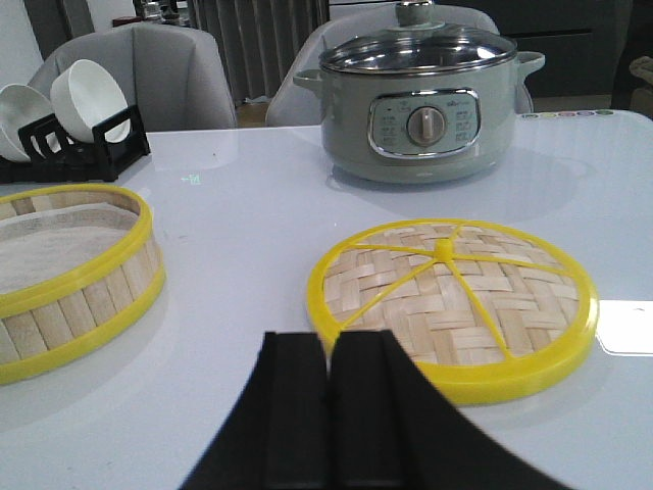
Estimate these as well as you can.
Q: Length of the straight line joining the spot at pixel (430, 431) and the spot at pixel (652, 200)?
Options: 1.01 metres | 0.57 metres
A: 0.57 metres
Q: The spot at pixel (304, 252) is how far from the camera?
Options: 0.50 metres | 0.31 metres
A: 0.50 metres
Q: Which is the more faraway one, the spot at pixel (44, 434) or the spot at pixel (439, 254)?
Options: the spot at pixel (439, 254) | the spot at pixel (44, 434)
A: the spot at pixel (439, 254)
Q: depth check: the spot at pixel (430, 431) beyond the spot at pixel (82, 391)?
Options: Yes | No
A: No
